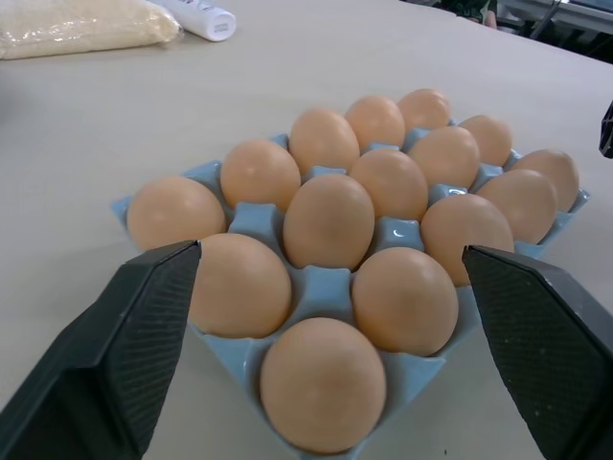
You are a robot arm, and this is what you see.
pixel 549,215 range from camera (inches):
7
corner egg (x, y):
320,384
